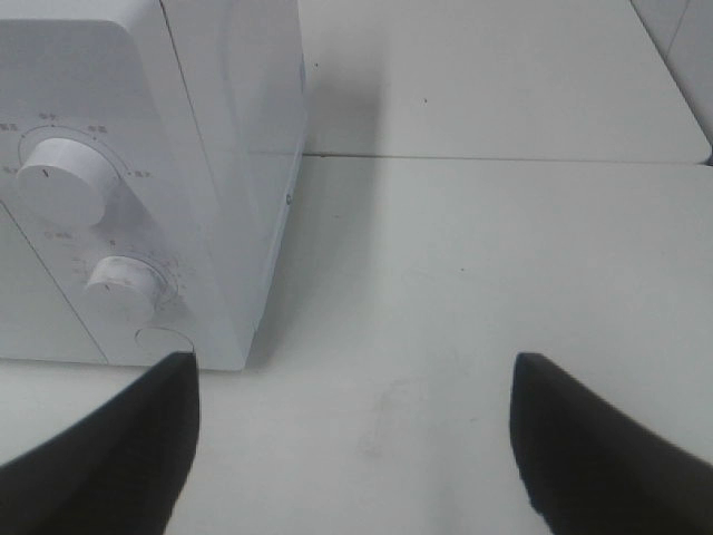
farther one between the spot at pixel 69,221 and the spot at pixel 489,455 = spot at pixel 489,455
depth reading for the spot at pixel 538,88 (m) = 0.623
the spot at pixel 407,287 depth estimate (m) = 0.436
